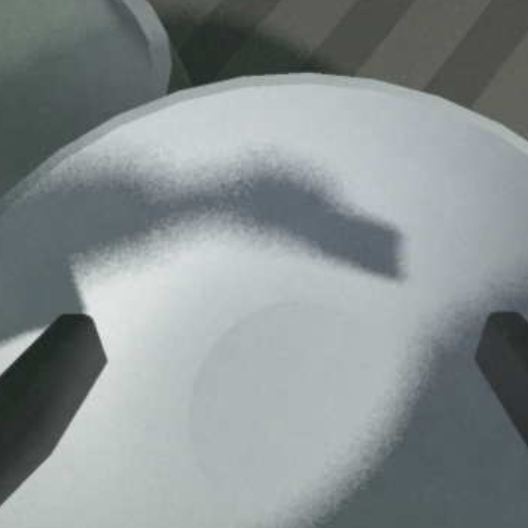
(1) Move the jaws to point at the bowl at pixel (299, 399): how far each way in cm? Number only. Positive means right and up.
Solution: +0.2, -3.9
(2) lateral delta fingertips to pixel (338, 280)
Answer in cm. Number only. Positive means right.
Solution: +1.6
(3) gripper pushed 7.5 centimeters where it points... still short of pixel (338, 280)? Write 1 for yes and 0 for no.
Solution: 0
